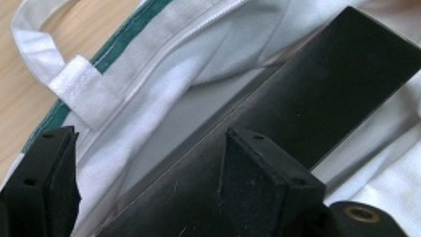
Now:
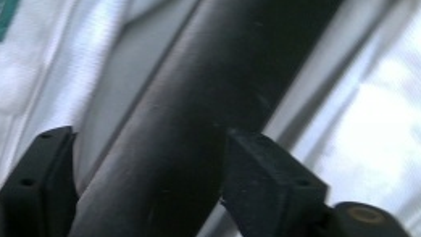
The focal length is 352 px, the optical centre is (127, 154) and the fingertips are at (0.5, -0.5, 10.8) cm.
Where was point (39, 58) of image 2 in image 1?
[123, 93]
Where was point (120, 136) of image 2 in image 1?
[168, 170]
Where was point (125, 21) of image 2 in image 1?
[190, 84]
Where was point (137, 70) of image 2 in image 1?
[187, 124]
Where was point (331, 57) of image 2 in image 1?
[349, 157]
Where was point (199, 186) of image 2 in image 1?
[223, 224]
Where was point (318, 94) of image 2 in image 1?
[332, 184]
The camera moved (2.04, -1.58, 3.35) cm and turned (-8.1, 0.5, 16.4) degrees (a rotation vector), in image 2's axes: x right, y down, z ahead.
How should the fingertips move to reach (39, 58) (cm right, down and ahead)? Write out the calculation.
In image 1: (123, 93)
Lens distortion: small
With the camera's turn undone = (123, 93) rotated by (8.1, -0.5, -16.4) degrees = (95, 45)
Disparity in x = 95 − 39 = 56 px
Pixels from centre = 95 − 127 = -32 px
Depth = (focal length × move right − pixels from centre × move ahead) / disparity = (352 × 2.04 − (-32) × 3.35) / 56 = (718.08 − (-107.2)) / 56 = 825.28 / 56 = 14.7 cm
Right of the camera = (x − centre x) × depth / focal length = (39 − 127) × 14.7 / 352 = -3.7 cm
Down from the camera = (y − centre y) × depth / focal length = (58 − 154) × 14.7 / 352 = -4.0 cm
Offset = (right, down, depth) − fingertips = (-3.7, -4.0, 14.7) − (0.5, -0.5, 10.8) = (-4.2, -3.5, 3.9) cm
Between the fingers? no
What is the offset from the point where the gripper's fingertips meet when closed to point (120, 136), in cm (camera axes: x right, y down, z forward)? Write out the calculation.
In image 1: (168, 170)
Lens distortion: small
With the camera's turn undone = (168, 170) rotated by (8.1, -0.5, -16.4) degrees = (161, 109)
Disparity in x = 161 − 120 = 41 px
Pixels from centre = 161 − 127 = 34 px
Depth = (focal length × move right − pixels from centre × move ahead) / disparity = (352 × 2.04 − 34 × 3.35) / 41 = (718.08 − 113.9) / 41 = 604.18 / 41 = 14.7 cm
Right of the camera = (x − centre x) × depth / focal length = (120 − 127) × 14.7 / 352 = -0.3 cm
Down from the camera = (y − centre y) × depth / focal length = (136 − 154) × 14.7 / 352 = -0.8 cm
Offset = (right, down, depth) − fingertips = (-0.3, -0.8, 14.7) − (0.5, -0.5, 10.8) = (-0.8, -0.3, 3.9) cm
Between the fingers? no
